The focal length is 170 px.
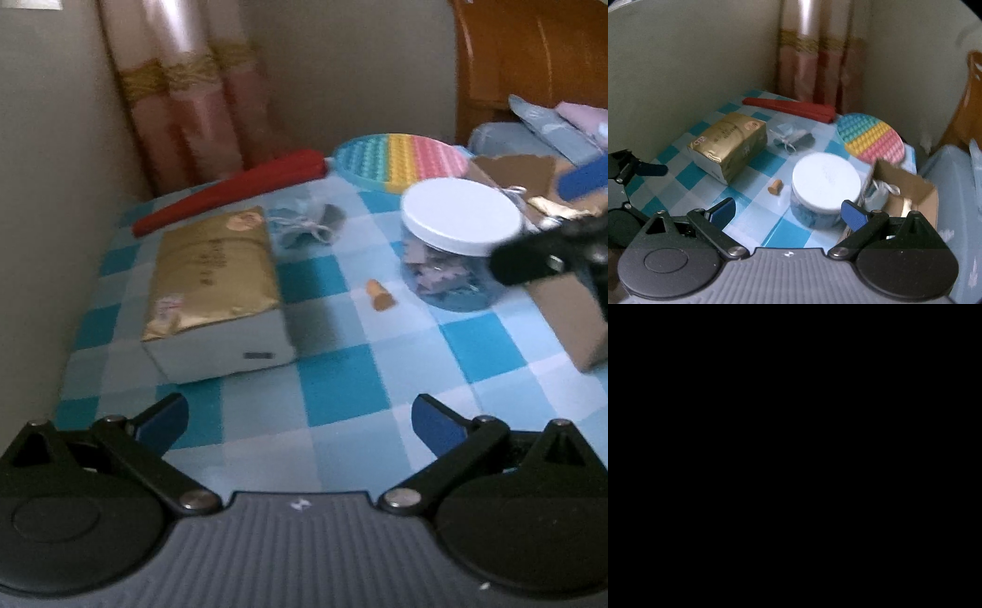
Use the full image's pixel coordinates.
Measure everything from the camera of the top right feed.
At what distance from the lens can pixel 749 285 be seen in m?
0.037

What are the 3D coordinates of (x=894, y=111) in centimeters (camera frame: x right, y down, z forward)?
(68.9, -32.5, 95.1)

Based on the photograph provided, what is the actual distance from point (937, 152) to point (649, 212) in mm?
1242

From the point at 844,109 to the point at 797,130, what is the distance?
0.524 meters

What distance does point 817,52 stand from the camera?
47.0 cm

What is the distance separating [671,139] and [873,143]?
50.9 centimetres

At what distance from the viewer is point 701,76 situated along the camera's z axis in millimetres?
368

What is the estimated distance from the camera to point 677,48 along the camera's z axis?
0.266 metres

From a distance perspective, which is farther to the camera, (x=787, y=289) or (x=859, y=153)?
(x=859, y=153)

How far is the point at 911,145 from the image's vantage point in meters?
1.014

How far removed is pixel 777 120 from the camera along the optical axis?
44.9cm

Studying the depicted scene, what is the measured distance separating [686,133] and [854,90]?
87.6 centimetres

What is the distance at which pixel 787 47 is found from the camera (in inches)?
21.77

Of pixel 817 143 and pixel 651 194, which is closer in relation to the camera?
pixel 651 194

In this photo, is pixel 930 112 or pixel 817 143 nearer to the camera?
pixel 817 143

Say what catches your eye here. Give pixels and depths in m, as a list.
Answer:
- white-stringed bag [878,193]: 0.236 m
- small cork [774,187]: 0.289 m
- white lid [826,180]: 0.233 m
- cardboard box [909,187]: 0.260 m
- rainbow bubble mat [869,137]: 0.409 m

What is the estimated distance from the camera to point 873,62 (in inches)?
33.17

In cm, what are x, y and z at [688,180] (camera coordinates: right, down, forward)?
(-19.6, 3.9, 30.0)
